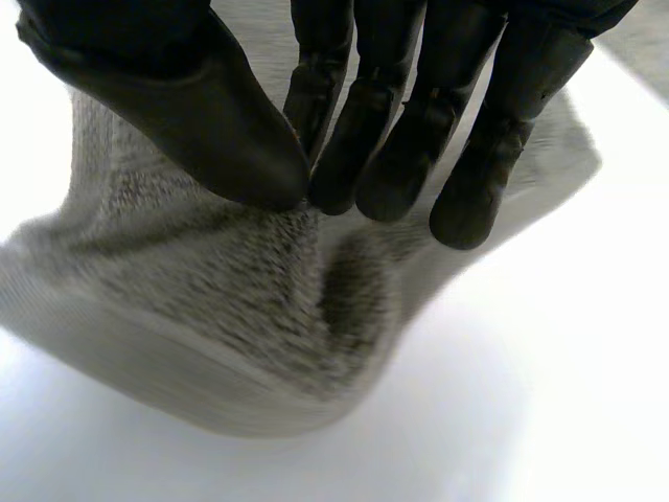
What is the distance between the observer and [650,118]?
427mm

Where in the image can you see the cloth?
[231,272]

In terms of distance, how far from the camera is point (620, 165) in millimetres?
345

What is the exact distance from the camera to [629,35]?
1.560 feet

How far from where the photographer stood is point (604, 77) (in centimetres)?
44.8
